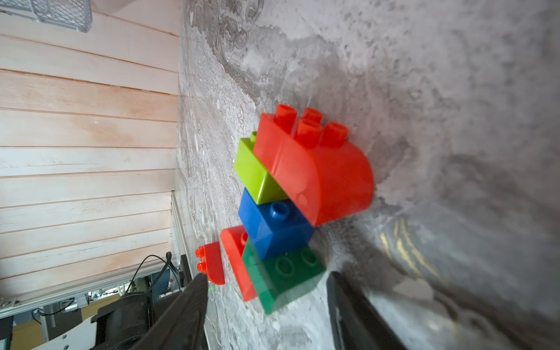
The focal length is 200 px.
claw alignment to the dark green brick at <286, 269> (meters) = right by 0.008, then up by 0.008
